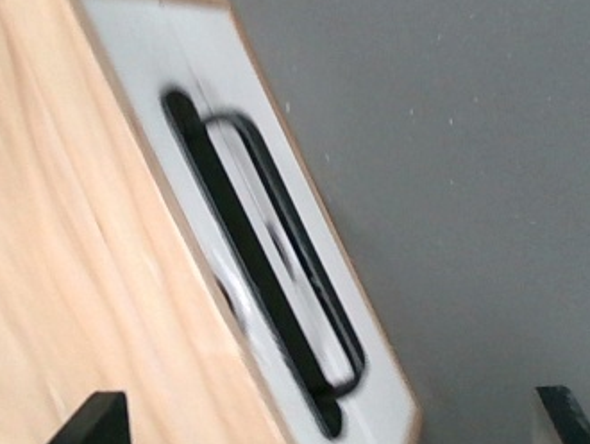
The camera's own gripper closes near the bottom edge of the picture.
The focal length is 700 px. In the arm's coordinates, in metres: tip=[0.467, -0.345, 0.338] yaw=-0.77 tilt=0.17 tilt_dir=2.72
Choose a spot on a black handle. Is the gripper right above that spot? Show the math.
Black handle: pixel (190, 128)
Where the gripper would land: (441, 187)
Error right in the image ≈ -0.116 m
Error up in the image ≈ 0.058 m
Image right, in the arm's axes = (cos(yaw), sin(yaw)) = (cos(-0.77), sin(-0.77)) = (0.718, -0.696)
Image up, in the arm's axes = (-sin(yaw), cos(yaw)) = (0.696, 0.718)
Move = error right × image right + error up × image up = -0.116 × (0.718, -0.696) + 0.058 × (0.696, 0.718) = (-0.043, 0.122) m
New position = tip + move = (0.467, -0.345) + (-0.043, 0.122) = (0.424, -0.223) m
Distance to move = √((-0.043)² + 0.122²) = 0.129 m
Lined up (within 0.02 m)? 0.129 ≥ 0.02, so no
